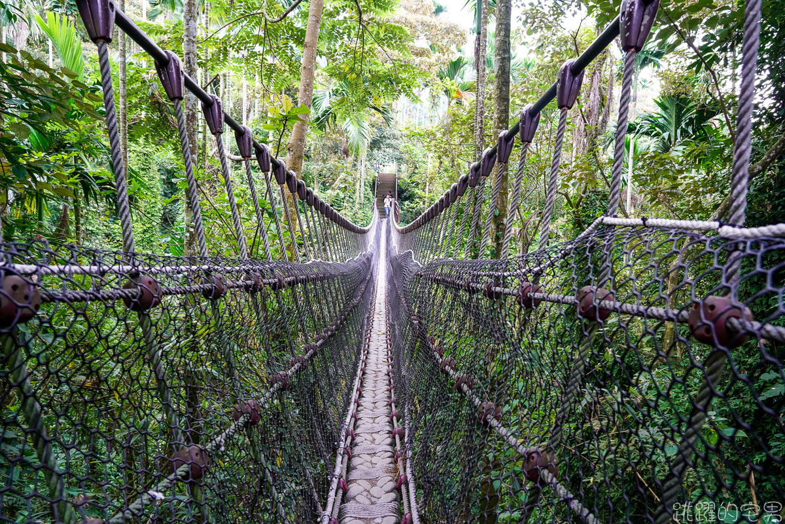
- Depth to the vertical rope strand at (115,147), please.
1. 124 cm
2. 179 cm
- 2. 179 cm
